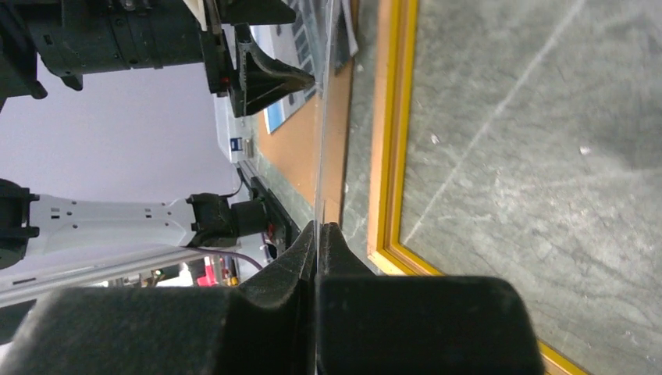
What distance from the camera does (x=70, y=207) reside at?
1.401 feet

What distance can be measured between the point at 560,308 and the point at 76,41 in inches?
13.62

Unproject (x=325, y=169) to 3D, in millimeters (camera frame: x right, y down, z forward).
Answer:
(-14, -19, 399)

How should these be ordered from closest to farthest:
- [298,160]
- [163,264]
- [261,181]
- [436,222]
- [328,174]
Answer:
[436,222] < [328,174] < [298,160] < [261,181] < [163,264]

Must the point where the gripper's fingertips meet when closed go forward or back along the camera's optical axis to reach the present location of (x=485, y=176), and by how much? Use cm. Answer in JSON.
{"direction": "forward", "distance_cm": 6.1}

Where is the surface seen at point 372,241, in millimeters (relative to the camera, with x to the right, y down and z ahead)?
(31, 48, 299)

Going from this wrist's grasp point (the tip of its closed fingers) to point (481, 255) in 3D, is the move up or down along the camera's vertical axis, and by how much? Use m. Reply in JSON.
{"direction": "down", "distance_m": 0.027}

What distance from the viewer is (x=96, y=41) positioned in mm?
235

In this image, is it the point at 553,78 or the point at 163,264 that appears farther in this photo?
the point at 163,264

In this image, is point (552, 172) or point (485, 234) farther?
point (485, 234)

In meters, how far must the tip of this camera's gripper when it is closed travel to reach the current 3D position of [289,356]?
0.091

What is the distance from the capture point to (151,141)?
2.458 ft

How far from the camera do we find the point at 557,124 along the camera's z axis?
168 millimetres

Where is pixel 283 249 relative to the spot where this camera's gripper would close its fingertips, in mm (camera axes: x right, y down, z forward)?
(-84, 88, 419)

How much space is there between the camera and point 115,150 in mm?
721

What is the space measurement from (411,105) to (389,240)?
0.380ft

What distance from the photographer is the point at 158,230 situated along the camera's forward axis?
495 millimetres

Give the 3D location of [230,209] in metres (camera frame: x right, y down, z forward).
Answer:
(-0.186, 0.041, 0.591)

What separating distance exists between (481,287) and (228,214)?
1.901ft

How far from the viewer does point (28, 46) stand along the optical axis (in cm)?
23.2

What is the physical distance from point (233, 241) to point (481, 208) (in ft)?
1.484

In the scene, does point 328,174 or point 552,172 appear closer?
point 552,172

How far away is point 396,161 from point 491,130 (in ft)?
0.279

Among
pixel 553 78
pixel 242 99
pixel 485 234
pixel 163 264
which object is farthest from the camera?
pixel 163 264

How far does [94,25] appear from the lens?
230 mm

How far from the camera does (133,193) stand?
0.780 metres

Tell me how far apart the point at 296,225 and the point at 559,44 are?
422 millimetres
